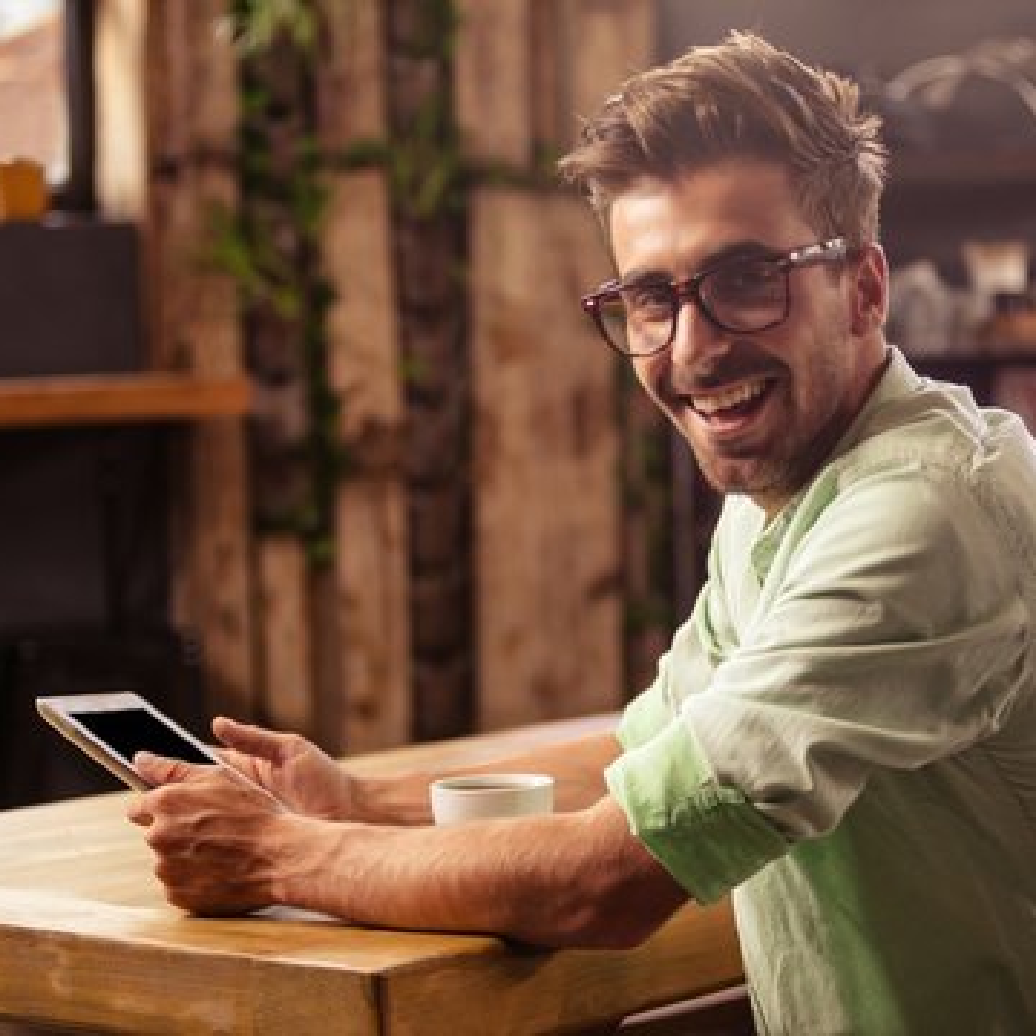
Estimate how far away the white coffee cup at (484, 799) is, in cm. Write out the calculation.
Endpoints: (429, 802), (554, 790)
Real size ~ 11.5 cm
Size in pixels = sqrt((554 - 429)**2 + (802 - 790)**2) = 126 px
Focal length ~ 2620 px
Depth = focal length * real size / size in pixels = 2620 * 11.5 / 126 = 239.1 cm
